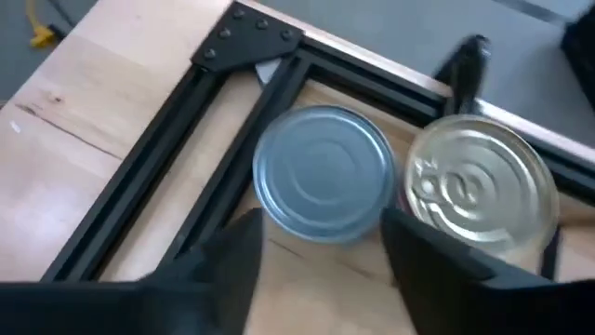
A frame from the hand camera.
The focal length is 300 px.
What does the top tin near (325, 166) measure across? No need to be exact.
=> about 9 centimeters
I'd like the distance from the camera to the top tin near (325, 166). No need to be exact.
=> about 18 centimeters
